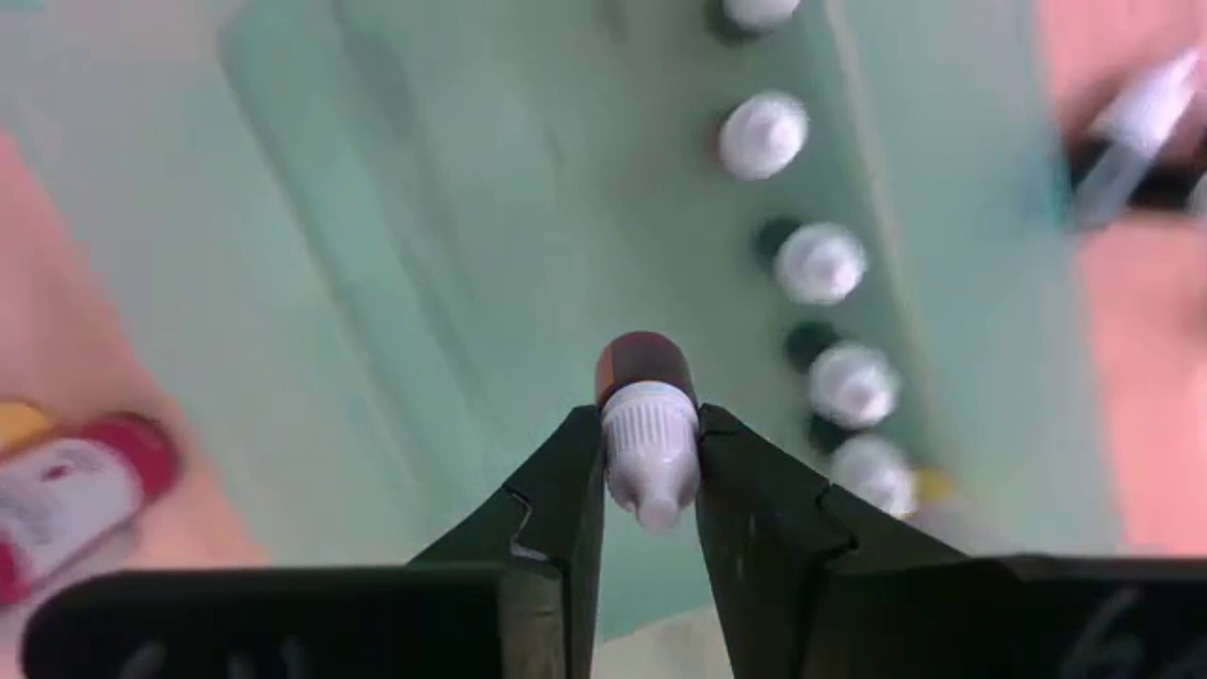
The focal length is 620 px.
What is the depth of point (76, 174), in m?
0.182
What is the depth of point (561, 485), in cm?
7.4
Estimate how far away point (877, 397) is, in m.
0.153
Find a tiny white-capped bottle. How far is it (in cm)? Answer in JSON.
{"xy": [764, 129], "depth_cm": 13.6}
